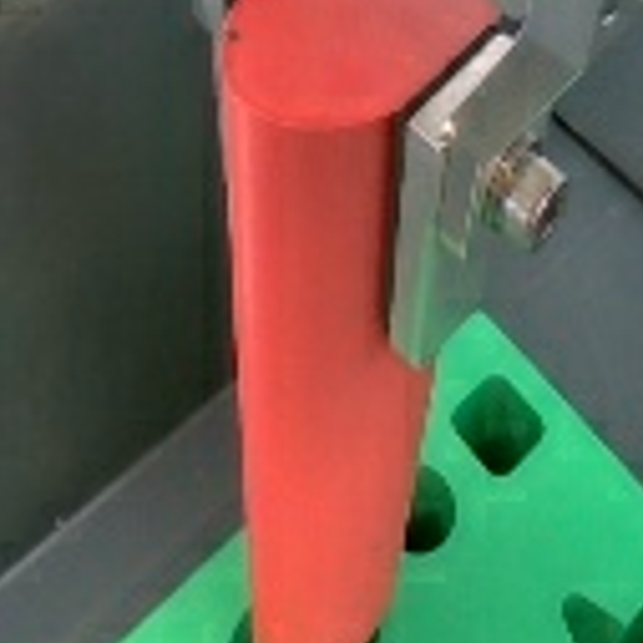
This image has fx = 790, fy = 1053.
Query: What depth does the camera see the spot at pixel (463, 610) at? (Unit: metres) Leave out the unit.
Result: 0.249
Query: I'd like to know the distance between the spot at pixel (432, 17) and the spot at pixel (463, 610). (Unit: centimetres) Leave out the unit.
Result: 16.4
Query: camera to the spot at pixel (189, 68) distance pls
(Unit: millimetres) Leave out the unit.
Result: 293
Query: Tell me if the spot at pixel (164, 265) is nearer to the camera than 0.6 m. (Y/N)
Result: Y
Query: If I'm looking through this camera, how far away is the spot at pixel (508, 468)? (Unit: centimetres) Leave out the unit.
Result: 31.2
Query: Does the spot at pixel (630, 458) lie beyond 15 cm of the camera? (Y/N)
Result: Y
